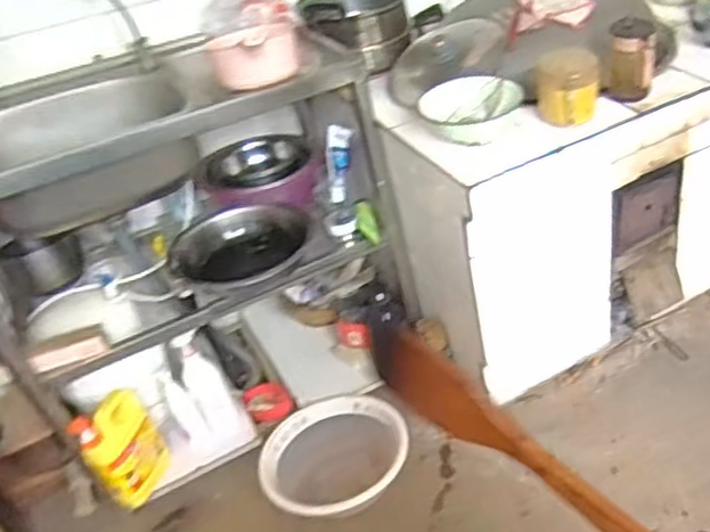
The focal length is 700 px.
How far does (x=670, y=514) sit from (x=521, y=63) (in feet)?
3.142

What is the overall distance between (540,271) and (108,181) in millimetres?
905

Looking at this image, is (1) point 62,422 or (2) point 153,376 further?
(2) point 153,376

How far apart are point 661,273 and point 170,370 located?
1.125 metres

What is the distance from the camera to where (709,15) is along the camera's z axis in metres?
1.380

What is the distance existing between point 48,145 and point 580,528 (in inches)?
49.20

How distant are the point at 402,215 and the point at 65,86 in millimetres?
689

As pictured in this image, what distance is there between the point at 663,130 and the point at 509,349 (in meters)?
0.640

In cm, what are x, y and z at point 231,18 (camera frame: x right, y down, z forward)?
(-22.3, -48.4, 151.6)

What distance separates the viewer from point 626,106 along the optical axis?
127.6cm

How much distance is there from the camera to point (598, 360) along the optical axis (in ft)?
5.403

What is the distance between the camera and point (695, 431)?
1405 mm

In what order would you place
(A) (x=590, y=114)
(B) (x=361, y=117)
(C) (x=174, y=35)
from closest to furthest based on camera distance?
(A) (x=590, y=114), (B) (x=361, y=117), (C) (x=174, y=35)

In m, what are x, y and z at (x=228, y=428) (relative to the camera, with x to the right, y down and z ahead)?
(-0.269, 0.371, 1.650)

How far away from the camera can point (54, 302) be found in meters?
1.620

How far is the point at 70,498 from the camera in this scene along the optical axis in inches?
63.88

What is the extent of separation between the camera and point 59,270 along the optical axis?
1637 mm

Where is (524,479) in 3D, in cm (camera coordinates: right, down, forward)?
(35.8, 44.9, 140.5)

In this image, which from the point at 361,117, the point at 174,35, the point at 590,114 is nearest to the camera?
the point at 590,114

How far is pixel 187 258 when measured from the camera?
59.39 inches

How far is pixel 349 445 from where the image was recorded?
1588 mm

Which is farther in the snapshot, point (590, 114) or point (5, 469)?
point (5, 469)

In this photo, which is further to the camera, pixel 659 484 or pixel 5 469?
pixel 5 469
